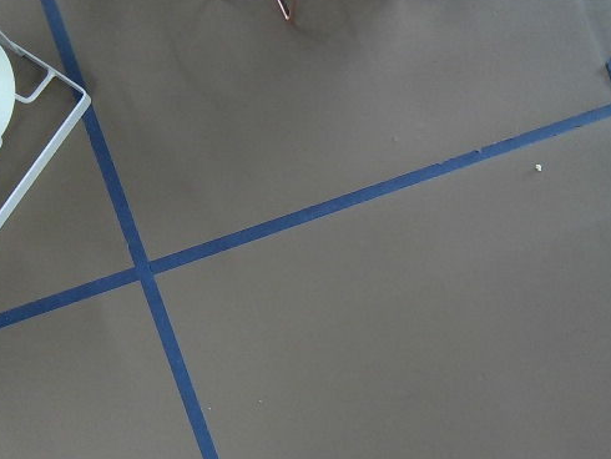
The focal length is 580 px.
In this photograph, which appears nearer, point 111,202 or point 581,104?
point 111,202

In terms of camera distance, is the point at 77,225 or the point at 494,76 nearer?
the point at 77,225

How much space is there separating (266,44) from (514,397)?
0.325 metres

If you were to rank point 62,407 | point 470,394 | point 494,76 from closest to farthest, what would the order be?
1. point 62,407
2. point 470,394
3. point 494,76

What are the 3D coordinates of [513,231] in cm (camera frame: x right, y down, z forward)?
(16.1, 0.1, 44.2)

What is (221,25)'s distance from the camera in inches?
17.29

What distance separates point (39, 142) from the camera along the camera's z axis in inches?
16.39

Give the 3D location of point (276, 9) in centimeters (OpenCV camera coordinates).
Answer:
(-2.2, -16.5, 44.5)

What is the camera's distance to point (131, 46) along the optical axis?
431 mm

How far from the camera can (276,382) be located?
0.413 m

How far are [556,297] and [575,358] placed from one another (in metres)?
0.049

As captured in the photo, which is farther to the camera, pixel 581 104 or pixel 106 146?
pixel 581 104

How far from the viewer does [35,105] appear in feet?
1.374

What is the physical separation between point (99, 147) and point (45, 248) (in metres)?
0.079

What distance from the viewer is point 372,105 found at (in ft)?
1.453

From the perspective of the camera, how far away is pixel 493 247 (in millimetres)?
439

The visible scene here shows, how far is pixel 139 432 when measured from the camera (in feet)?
1.315

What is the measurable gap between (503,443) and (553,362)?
0.239 feet

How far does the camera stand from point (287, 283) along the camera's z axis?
42.2 centimetres

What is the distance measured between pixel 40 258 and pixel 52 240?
0.015m

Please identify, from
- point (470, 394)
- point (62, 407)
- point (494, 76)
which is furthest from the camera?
point (494, 76)

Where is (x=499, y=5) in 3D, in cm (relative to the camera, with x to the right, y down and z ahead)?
(15.5, -17.9, 46.2)

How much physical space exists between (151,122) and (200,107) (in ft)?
0.118
